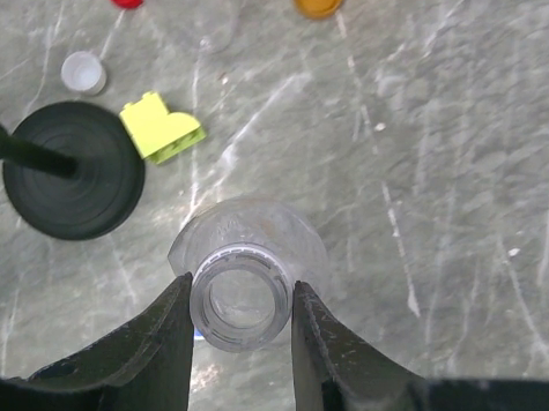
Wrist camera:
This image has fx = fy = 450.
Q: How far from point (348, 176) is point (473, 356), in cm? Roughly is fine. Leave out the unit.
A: 17
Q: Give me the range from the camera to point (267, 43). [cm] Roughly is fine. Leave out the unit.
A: 37
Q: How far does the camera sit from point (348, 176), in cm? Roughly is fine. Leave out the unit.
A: 36
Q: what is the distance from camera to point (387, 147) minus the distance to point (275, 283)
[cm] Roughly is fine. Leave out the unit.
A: 22
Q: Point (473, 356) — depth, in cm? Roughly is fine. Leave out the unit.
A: 35
